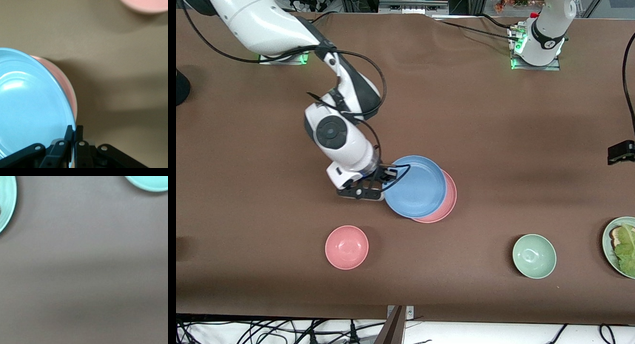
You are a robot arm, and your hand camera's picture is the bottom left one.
**What's the depth to pixel (x=138, y=340)?**
55 centimeters

**I'd like the distance from the camera to pixel (x=7, y=302).**
56 centimeters

**Determine whether pixel (x=46, y=222) is located at a distance greater than 41 centimeters from the camera.**
Yes

**Depth of pixel (x=1, y=333) from the viewer?**
57 centimeters

**Please tell me the depth of pixel (x=86, y=276) as seen from the camera.**
54 centimeters

**Guess how far pixel (x=52, y=226) is from the lens.**
53 centimeters

**So how far away from us is pixel (x=10, y=337) in this picture?**
57 centimeters

